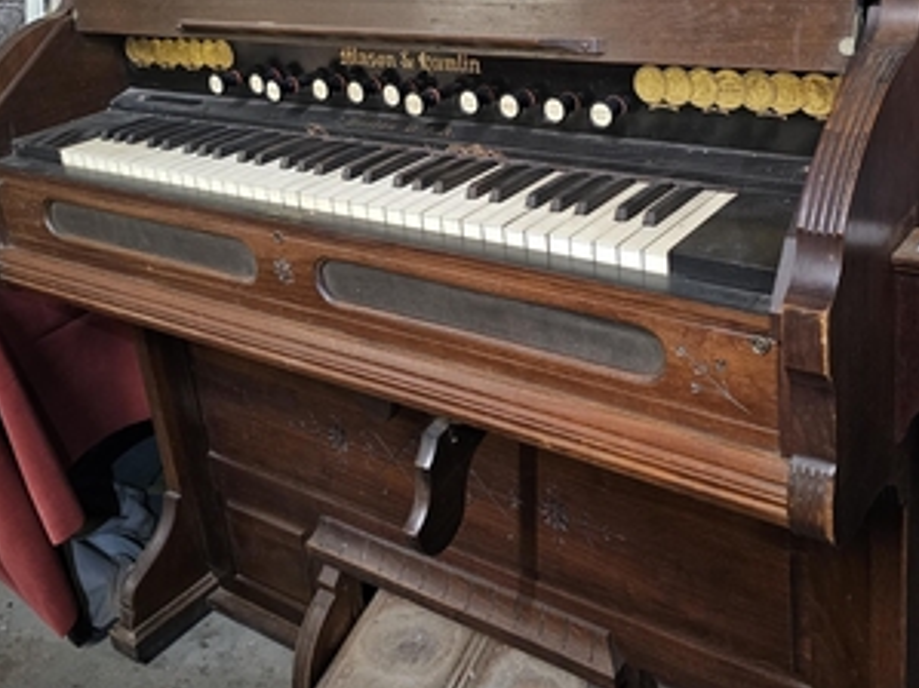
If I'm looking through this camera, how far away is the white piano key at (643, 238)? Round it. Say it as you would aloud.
one hundred twenty centimetres

